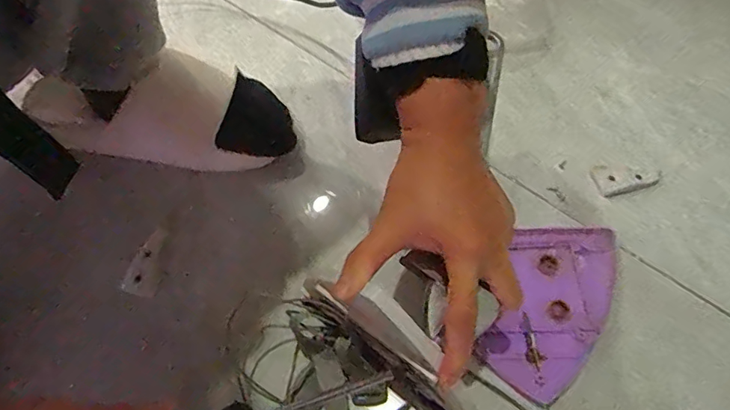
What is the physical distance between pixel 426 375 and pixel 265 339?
0.521 ft

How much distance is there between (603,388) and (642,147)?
23.9cm

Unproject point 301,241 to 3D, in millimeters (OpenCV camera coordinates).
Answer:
(-59, 34, 457)

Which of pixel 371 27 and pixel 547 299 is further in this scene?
pixel 547 299

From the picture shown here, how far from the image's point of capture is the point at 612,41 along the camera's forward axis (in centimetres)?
55.5

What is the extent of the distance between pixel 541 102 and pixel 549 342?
0.25 meters

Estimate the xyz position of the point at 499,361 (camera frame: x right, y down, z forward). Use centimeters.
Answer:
(9.9, 11.5, 36.3)

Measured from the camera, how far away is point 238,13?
614 mm

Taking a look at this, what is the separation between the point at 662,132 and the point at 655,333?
0.21m

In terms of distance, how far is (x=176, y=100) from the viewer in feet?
1.48

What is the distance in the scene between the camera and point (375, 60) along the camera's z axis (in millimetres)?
281

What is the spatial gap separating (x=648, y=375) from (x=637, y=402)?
0.02 m

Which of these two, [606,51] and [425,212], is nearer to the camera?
[425,212]

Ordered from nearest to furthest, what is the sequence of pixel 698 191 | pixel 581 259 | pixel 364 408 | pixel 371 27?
pixel 371 27 → pixel 364 408 → pixel 581 259 → pixel 698 191

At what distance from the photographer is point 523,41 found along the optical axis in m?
0.54

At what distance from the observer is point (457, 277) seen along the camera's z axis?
0.28 m

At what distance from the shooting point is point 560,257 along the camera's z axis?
40.8cm

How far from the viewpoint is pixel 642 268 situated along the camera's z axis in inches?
16.18

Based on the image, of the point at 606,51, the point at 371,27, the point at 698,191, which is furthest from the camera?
the point at 606,51

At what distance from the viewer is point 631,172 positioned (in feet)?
1.49

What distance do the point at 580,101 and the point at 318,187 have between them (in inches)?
11.16

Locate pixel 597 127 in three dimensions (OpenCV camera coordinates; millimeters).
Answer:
(231, -77, 489)

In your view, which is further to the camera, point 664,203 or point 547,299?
point 664,203
